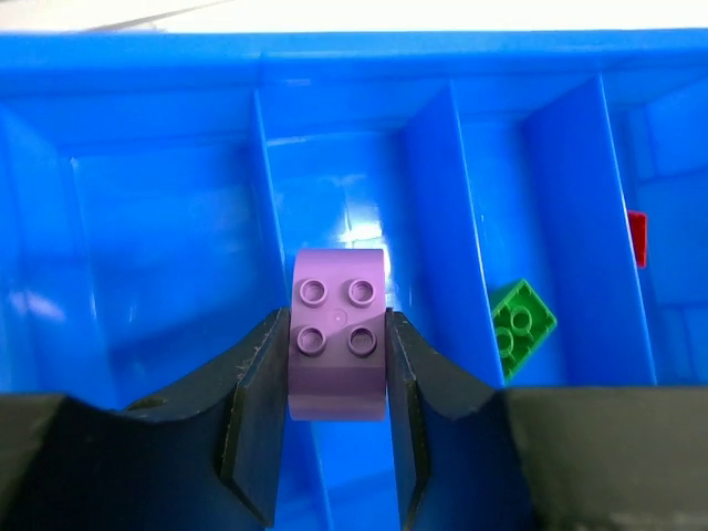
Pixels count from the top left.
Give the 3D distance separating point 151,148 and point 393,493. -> 0.207 meters
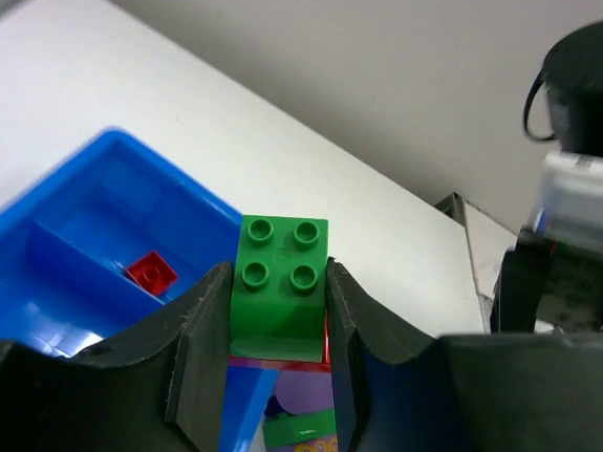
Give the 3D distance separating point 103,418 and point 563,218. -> 0.175 meters
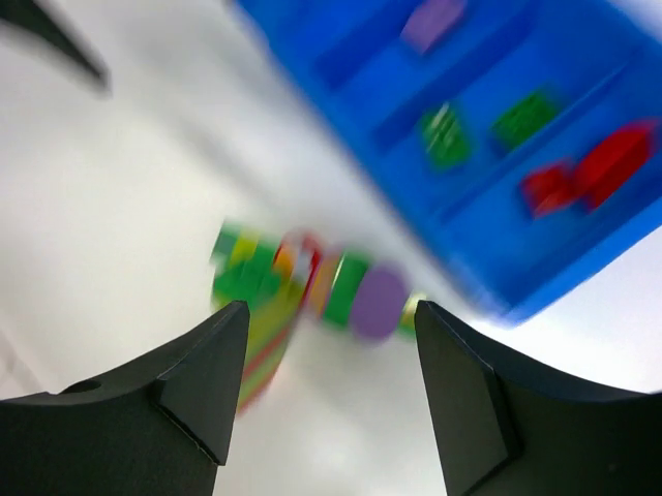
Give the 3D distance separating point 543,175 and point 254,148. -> 0.256 meters
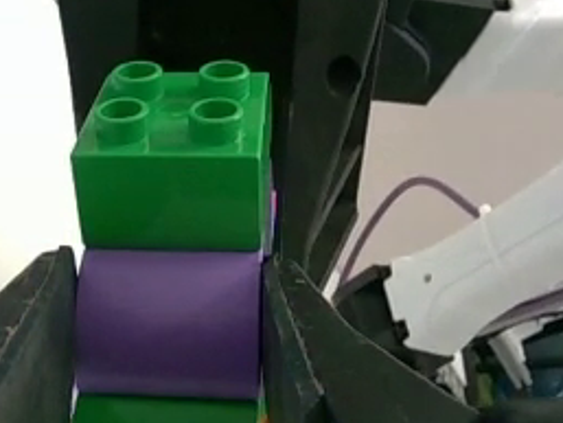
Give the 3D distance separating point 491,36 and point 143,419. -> 0.244 meters
